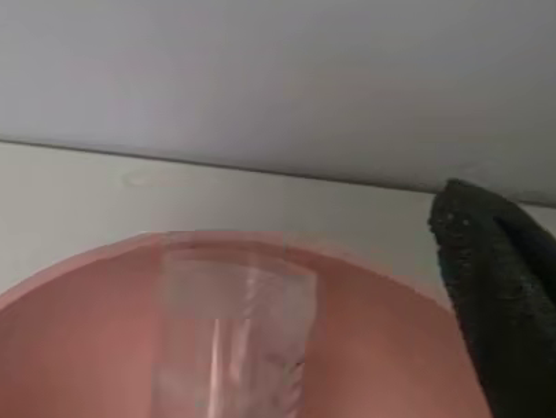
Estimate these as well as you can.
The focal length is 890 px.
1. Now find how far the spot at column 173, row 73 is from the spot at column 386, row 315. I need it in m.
approx 0.093 meters
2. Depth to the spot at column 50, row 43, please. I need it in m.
0.237 meters, roughly.
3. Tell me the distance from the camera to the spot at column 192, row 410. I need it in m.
Approximately 0.205 meters.
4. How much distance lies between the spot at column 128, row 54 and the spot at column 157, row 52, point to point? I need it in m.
About 0.008 meters.
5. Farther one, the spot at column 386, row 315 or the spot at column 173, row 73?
The spot at column 173, row 73 is farther.
